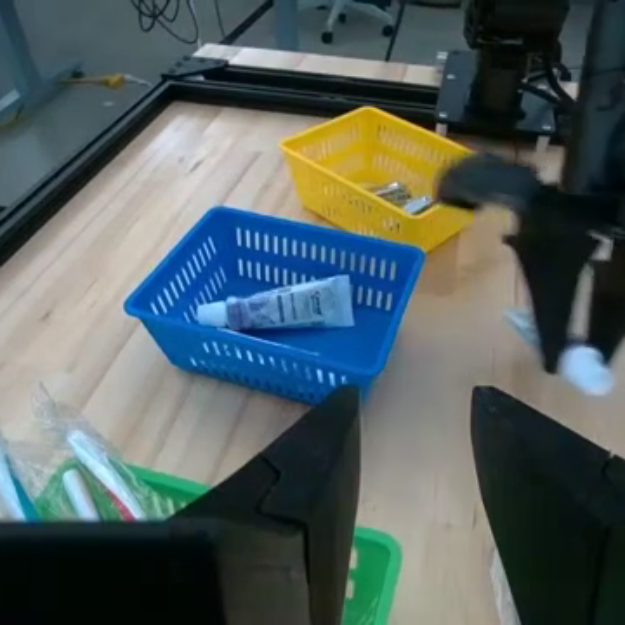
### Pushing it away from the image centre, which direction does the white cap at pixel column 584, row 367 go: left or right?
right

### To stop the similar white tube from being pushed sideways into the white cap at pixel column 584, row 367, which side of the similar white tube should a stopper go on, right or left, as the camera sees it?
right

